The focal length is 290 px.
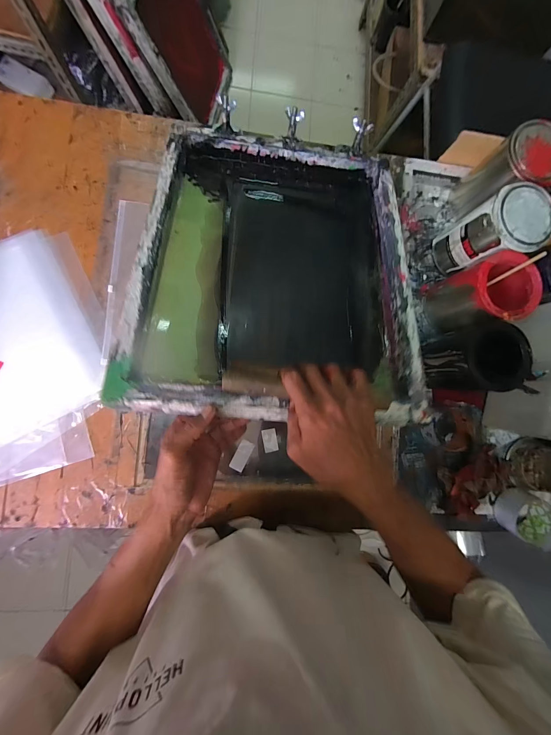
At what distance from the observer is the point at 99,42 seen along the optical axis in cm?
98.8

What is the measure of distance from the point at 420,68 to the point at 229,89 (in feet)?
2.694

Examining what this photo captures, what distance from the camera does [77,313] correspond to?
51.1 cm

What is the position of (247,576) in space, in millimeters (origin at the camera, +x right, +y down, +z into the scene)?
(-29, 210, 294)

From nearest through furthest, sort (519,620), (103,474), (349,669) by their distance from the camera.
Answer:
(349,669) < (519,620) < (103,474)

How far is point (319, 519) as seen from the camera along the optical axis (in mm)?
530

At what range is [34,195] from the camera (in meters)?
0.512

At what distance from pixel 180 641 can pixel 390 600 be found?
0.187 meters

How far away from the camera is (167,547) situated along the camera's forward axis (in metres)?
0.317

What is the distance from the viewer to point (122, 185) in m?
0.535

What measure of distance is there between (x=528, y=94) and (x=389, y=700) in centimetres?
114.9

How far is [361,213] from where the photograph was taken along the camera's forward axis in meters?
0.536

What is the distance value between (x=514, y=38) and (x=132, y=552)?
1.497 metres

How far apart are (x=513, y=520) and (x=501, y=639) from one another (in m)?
0.399

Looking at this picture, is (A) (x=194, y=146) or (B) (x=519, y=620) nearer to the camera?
(B) (x=519, y=620)

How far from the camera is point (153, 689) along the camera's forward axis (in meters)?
0.206

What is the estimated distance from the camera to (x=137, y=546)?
1.002 ft

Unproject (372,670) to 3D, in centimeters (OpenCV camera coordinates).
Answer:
(6.7, 20.9, 20.2)

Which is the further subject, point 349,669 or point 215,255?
point 215,255

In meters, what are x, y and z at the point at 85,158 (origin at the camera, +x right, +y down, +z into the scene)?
(-0.341, -0.377, 0.526)

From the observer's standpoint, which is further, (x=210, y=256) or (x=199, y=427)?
(x=210, y=256)

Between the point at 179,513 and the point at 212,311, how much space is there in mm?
263

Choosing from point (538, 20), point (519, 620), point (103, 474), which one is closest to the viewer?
point (519, 620)
